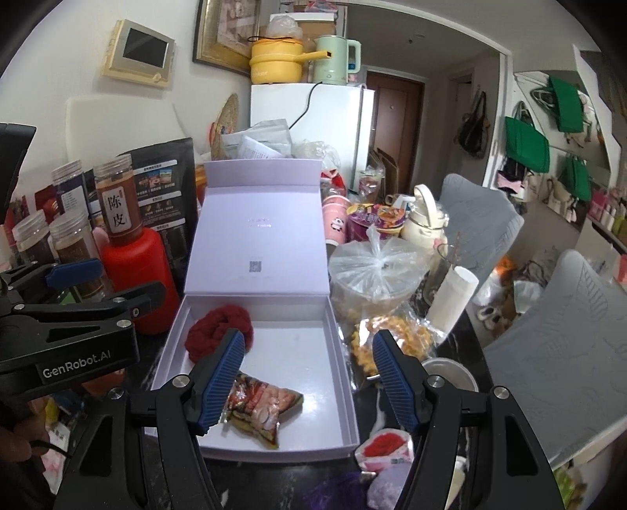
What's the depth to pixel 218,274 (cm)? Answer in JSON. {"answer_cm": 35.1}
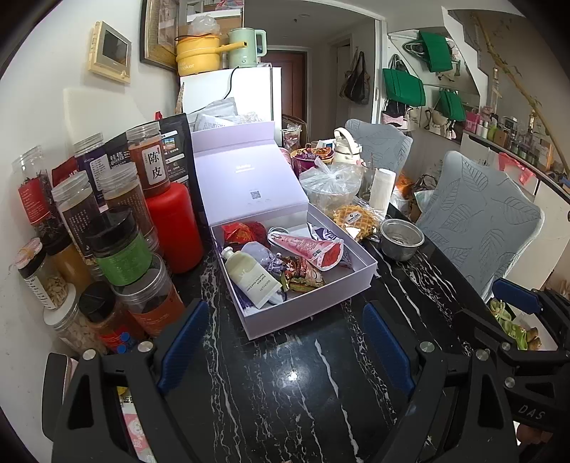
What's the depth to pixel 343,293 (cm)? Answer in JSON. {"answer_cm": 32.1}
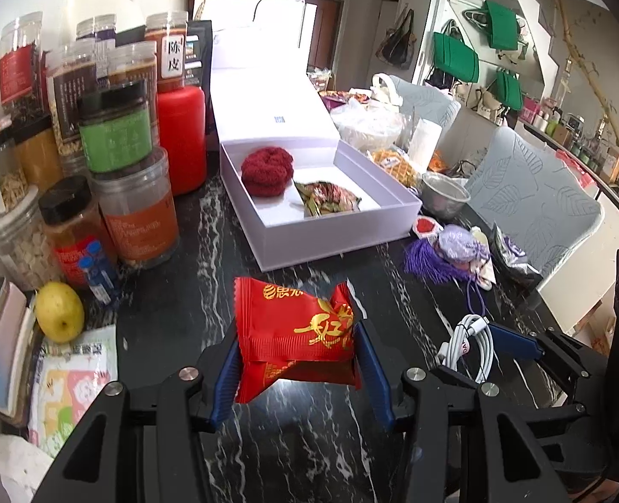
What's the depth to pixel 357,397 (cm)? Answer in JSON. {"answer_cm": 19.0}
